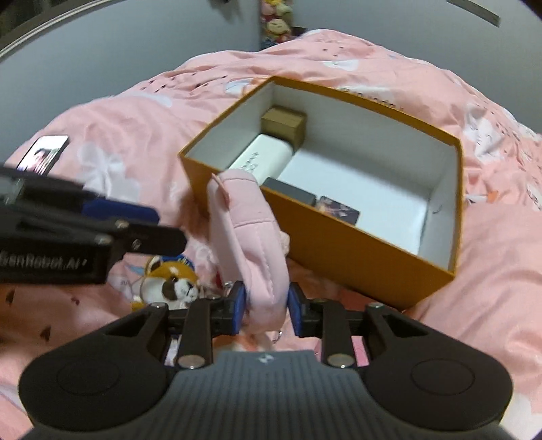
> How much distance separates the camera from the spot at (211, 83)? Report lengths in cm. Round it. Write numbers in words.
Fifty-one centimetres
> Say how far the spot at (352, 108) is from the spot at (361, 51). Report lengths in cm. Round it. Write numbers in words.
Sixty-three centimetres
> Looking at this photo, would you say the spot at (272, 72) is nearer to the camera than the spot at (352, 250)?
No
